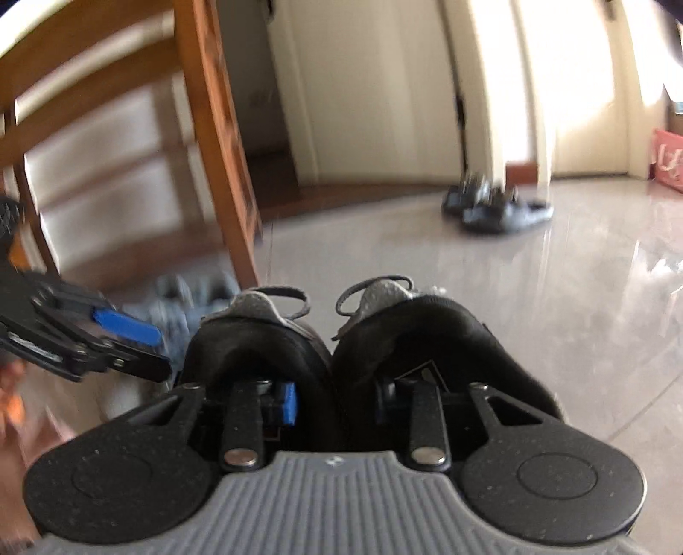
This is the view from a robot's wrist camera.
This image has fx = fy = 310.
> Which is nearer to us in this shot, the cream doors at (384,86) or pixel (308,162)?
cream doors at (384,86)
